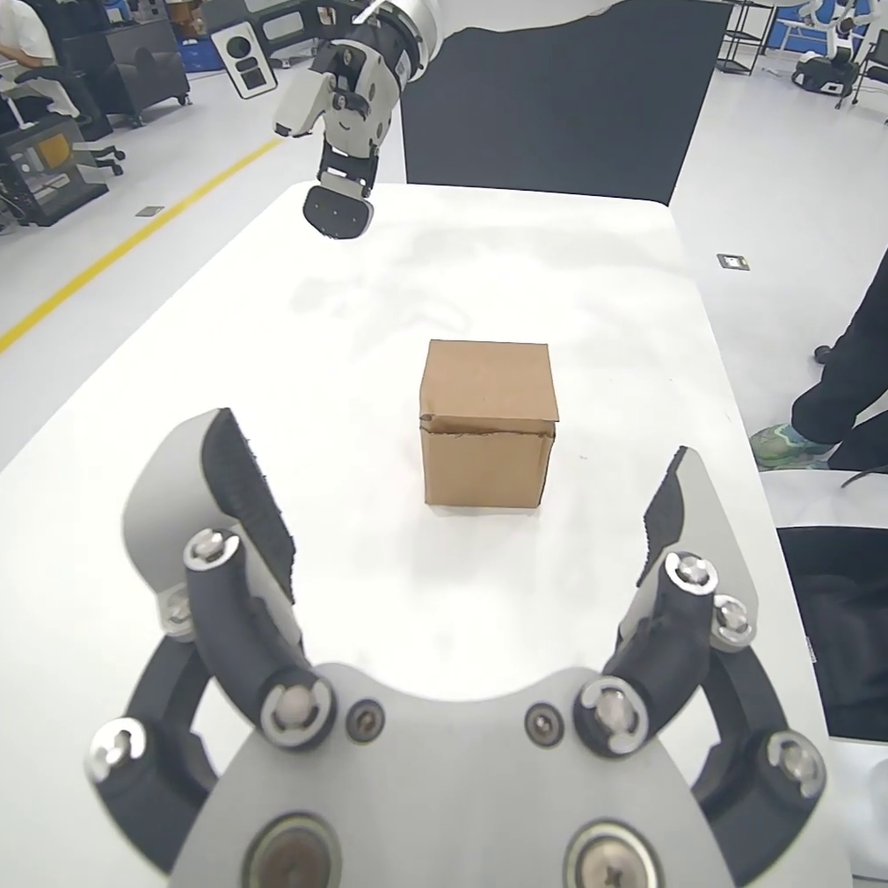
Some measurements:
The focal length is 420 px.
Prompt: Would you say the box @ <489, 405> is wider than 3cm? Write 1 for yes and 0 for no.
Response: 1

